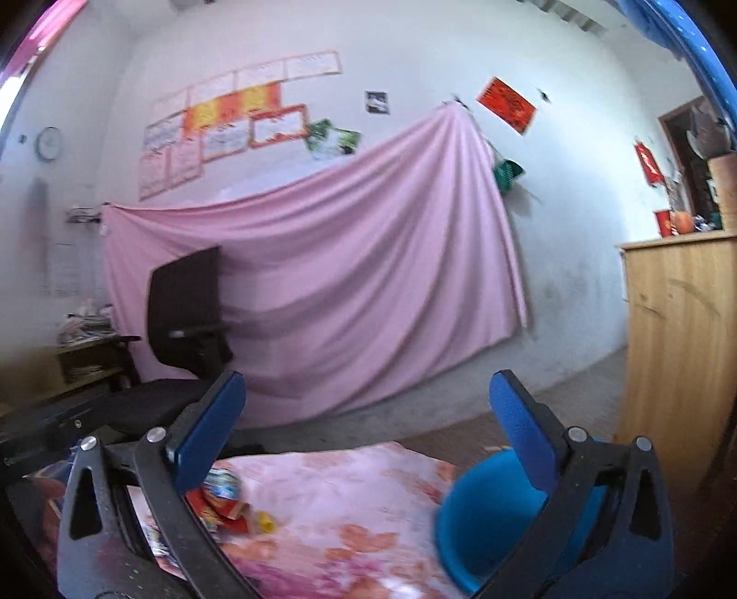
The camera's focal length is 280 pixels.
[request] From the viewpoint of this shot, is pixel (424, 508) under 10 cm away?
[a] No [b] Yes
[reply] [a]
[request] Determine the distance from pixel (351, 526) to pixel (418, 534).
[a] 6.8 cm [b] 11.4 cm [c] 4.1 cm
[reply] [a]
[request] How much distance separates the camera from pixel (555, 182)?
[a] 790.1 cm [b] 123.5 cm [c] 425.6 cm [d] 229.3 cm
[reply] [b]
[request] Depth reading at pixel (418, 534)?
[a] 20.0 cm [b] 34.2 cm
[reply] [a]
